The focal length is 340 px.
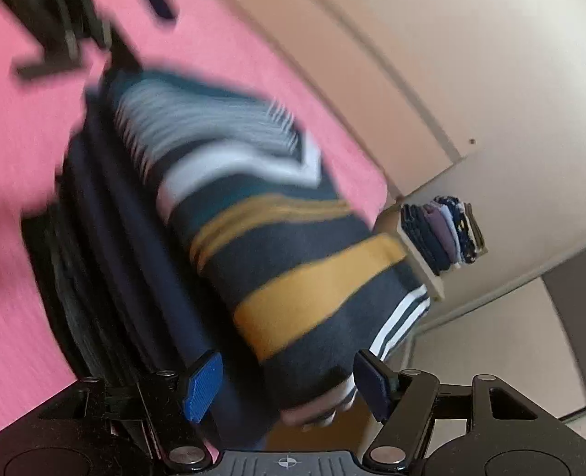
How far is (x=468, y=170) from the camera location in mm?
1485

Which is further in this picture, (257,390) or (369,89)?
(369,89)

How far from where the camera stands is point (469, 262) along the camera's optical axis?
4.992 feet

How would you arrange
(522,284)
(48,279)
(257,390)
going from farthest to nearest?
1. (522,284)
2. (48,279)
3. (257,390)

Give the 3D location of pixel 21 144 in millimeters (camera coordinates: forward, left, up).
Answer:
(452, 476, 182)

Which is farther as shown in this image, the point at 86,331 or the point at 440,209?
the point at 440,209

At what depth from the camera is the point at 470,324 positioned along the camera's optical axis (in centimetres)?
165.1

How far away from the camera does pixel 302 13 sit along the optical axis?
4.650ft

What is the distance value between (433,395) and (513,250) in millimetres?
1853

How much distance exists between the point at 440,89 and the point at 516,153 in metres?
0.47

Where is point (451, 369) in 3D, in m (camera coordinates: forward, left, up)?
(1.493, -0.805, -0.638)

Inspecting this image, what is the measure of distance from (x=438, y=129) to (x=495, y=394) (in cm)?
162.1

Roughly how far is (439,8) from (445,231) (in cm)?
107.7

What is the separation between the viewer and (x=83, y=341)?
35.1 cm

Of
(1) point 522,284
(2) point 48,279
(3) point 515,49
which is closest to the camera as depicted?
(2) point 48,279

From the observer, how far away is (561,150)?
1.25 metres

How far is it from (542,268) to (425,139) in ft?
3.09

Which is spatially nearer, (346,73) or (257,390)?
(257,390)

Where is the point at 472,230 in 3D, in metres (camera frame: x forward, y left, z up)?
(1.526, -0.883, 0.054)

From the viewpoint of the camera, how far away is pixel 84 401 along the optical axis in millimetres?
69

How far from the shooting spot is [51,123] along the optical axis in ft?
1.72

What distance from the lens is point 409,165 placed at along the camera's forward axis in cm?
156.0

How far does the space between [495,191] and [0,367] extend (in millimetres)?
1846
